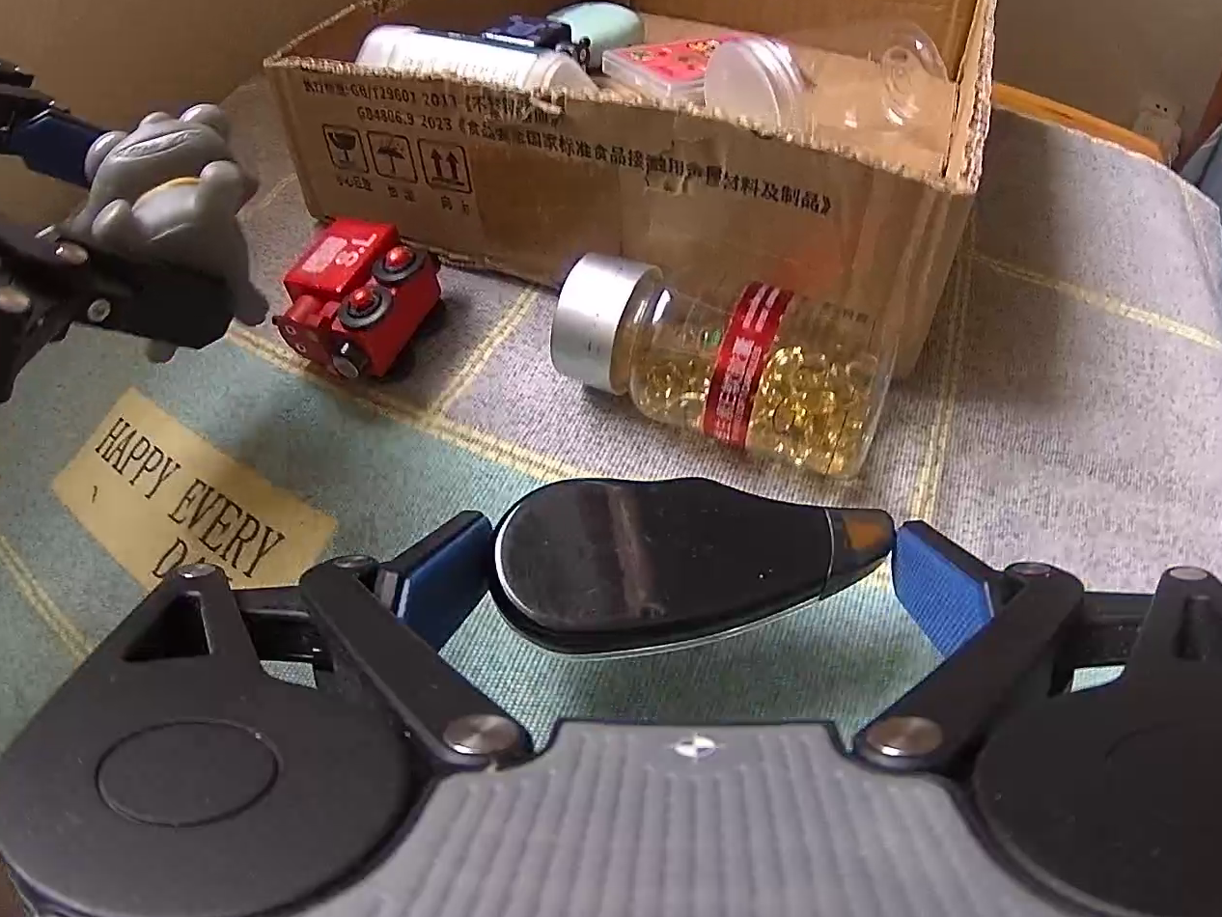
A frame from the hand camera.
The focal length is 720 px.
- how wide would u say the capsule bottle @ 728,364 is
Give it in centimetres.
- Around 4.2 cm
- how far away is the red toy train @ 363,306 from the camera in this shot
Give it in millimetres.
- Around 204 mm
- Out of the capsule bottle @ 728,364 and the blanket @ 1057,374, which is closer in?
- The capsule bottle
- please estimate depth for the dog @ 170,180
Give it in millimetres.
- Around 134 mm
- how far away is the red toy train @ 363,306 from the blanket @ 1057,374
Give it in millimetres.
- Around 240 mm
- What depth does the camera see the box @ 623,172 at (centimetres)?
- Around 20.5 cm
